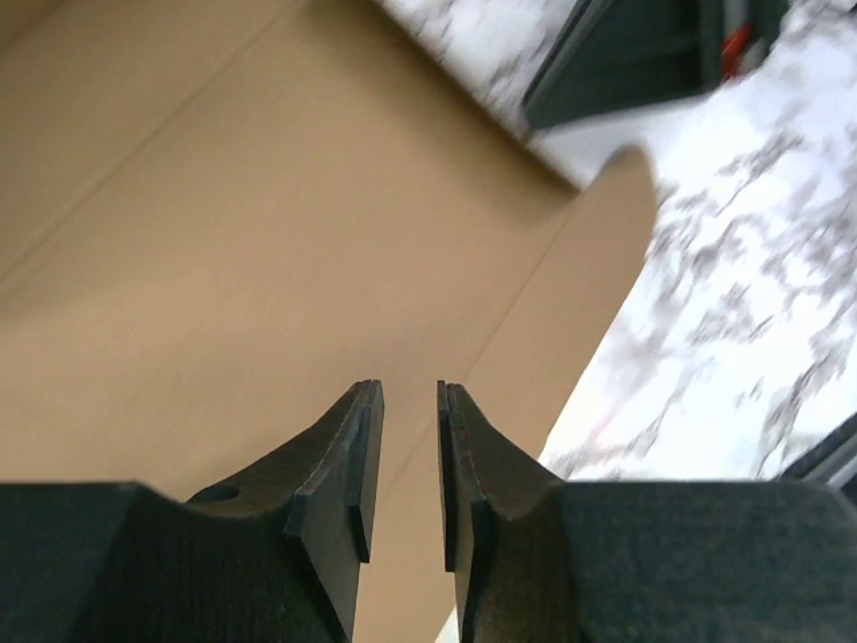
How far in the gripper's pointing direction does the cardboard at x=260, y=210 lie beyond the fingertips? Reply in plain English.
In the pointing direction, the distance still to close between the jaws and the cardboard at x=260, y=210 is 11.5 cm.
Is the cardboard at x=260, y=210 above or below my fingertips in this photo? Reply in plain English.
The cardboard at x=260, y=210 appears above the fingertips in the photo.
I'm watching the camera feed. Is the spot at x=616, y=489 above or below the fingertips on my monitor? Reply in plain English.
In the image, the spot at x=616, y=489 is below the fingertips.
